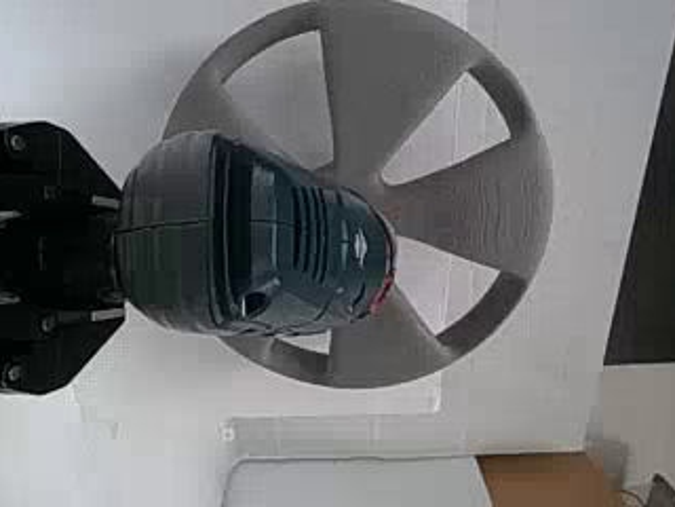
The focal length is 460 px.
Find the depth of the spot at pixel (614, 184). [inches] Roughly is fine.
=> About 41 inches.
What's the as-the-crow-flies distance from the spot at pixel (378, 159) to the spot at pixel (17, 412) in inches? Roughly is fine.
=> About 15 inches.
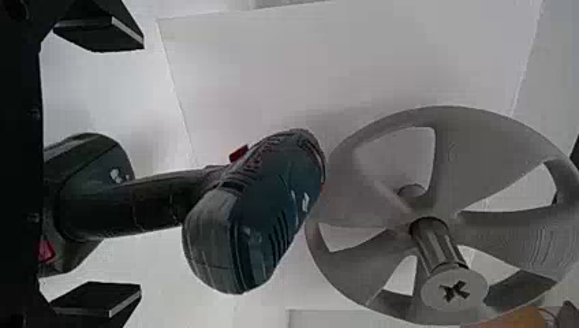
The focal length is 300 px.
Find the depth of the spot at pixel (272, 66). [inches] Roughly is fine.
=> About 14 inches.
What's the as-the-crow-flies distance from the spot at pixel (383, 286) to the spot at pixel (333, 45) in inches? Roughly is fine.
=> About 12 inches.
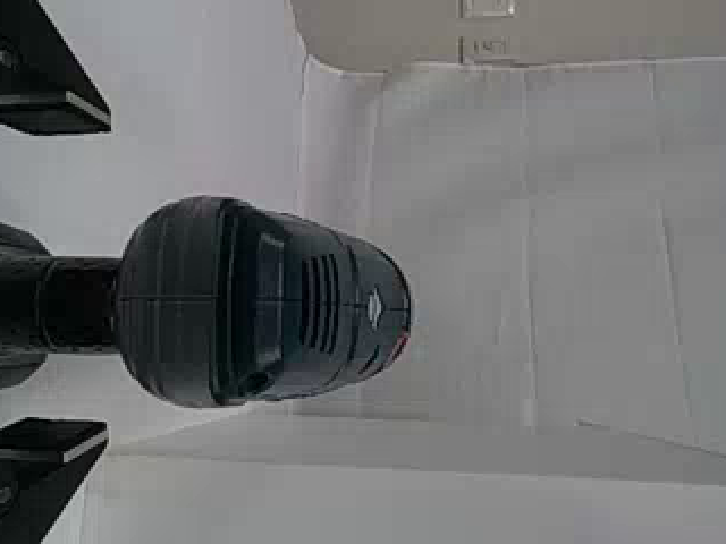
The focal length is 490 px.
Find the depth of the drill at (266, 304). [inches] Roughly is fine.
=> About 4 inches.
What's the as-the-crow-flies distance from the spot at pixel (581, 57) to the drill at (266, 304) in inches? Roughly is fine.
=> About 44 inches.
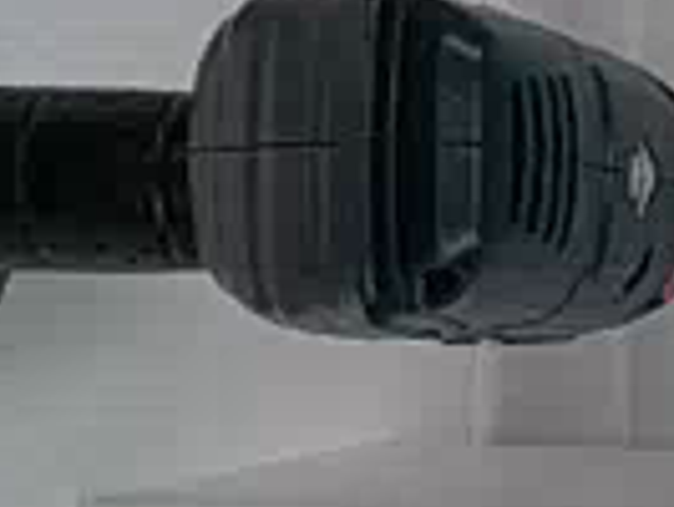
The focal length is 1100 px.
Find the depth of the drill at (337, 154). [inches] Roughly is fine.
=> About 5 inches.
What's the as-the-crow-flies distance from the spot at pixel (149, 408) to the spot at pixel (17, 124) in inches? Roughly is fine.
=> About 8 inches.
